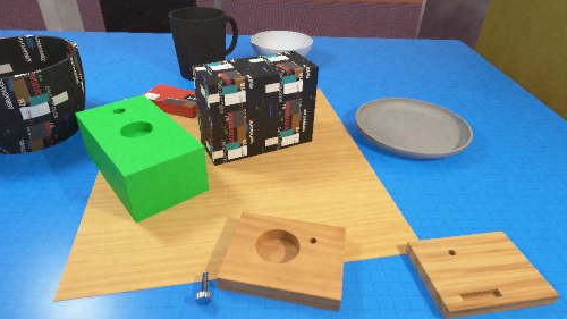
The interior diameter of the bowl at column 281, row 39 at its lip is 12 cm.
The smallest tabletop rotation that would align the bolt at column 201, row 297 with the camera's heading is 8°.
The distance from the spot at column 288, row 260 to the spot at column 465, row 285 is 14 cm.
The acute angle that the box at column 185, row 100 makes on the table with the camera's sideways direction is 20°.
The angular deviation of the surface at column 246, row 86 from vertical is 0°.
